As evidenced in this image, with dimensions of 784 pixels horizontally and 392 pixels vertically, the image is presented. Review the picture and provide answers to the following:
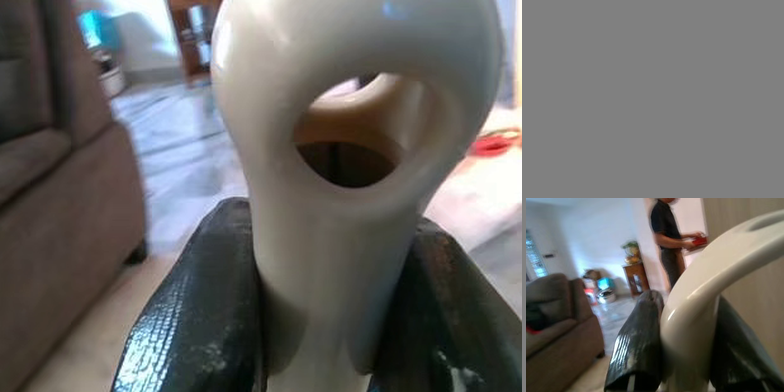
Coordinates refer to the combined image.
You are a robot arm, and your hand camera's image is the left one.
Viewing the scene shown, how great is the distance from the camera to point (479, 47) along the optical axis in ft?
0.259

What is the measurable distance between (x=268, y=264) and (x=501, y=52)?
0.170 ft

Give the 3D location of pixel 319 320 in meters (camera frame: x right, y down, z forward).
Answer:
(0.008, 0.017, 0.071)

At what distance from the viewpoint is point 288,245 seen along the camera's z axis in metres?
0.065

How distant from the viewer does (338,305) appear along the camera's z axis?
0.069 m

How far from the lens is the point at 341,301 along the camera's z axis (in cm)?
6.8

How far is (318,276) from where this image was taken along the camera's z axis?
0.065 metres

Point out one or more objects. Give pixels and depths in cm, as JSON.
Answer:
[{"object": "broom handle", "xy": [357, 131], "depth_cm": 6.7}]

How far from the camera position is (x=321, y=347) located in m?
0.076

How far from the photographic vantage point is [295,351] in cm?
7.8

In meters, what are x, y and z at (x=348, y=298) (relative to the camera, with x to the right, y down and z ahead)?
(0.012, 0.014, 0.068)

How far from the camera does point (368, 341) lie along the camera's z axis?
78 mm
